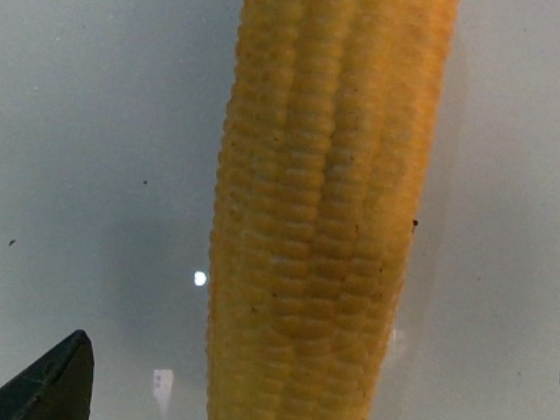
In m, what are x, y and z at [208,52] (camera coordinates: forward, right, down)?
(0.164, -0.020, -0.045)

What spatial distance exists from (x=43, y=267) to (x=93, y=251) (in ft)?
0.05

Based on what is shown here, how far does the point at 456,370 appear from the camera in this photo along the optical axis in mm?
167

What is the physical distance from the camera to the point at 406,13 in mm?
114

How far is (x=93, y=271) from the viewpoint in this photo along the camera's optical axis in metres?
0.17

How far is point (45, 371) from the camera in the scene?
0.282 feet

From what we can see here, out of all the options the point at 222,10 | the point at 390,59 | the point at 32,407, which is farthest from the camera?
the point at 222,10

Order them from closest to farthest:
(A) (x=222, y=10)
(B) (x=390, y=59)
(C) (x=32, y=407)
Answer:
(C) (x=32, y=407) < (B) (x=390, y=59) < (A) (x=222, y=10)

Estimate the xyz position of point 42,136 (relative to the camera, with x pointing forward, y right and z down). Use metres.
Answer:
(0.165, -0.069, -0.021)

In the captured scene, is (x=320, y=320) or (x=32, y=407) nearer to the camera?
(x=32, y=407)

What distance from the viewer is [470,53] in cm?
16.4

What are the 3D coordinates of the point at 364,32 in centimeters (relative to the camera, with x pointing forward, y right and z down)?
(11.2, 1.6, -3.5)

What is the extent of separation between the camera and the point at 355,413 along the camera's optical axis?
12.4 cm

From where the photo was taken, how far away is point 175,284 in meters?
0.17

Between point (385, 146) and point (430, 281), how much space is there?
0.06 meters

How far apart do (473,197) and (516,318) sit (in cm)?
3.8

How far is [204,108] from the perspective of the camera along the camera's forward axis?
0.17m

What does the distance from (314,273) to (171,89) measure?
0.08m

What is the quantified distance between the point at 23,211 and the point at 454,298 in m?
0.13

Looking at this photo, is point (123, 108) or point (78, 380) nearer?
point (78, 380)

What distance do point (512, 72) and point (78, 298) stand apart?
142 millimetres

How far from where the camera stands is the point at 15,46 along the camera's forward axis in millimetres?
164

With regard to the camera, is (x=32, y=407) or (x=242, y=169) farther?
(x=242, y=169)
